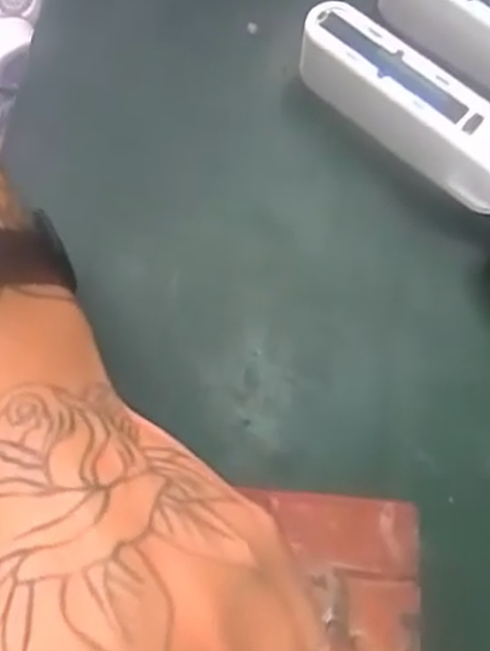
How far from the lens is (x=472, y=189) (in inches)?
13.10

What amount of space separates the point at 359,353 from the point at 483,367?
4.8 cm

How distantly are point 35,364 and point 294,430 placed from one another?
0.117m

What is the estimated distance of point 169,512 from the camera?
0.235 metres

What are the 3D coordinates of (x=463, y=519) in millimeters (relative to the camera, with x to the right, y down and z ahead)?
(79, 69, 333)

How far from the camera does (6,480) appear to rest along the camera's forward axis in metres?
0.235

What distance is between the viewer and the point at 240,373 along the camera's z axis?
33.6cm

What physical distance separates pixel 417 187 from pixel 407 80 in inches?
1.97

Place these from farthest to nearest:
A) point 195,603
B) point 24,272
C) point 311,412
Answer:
point 311,412 > point 24,272 > point 195,603

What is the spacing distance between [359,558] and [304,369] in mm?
76

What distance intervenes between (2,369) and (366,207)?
0.169 m

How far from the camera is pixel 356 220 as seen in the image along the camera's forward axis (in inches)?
13.84

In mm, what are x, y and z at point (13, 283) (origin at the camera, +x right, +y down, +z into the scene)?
(-71, -13, 263)

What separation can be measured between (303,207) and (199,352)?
7.3 cm

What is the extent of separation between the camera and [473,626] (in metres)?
0.328

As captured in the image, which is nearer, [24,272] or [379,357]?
[24,272]

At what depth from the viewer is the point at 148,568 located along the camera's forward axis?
22.0 cm

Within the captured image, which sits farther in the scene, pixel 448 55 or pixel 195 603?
pixel 448 55

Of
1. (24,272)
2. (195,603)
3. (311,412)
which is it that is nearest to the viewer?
(195,603)

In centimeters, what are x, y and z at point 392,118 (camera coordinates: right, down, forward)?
(5.8, -8.1, 33.3)

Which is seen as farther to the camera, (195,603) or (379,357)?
(379,357)

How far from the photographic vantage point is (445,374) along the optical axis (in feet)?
1.122

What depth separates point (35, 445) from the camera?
23.9cm
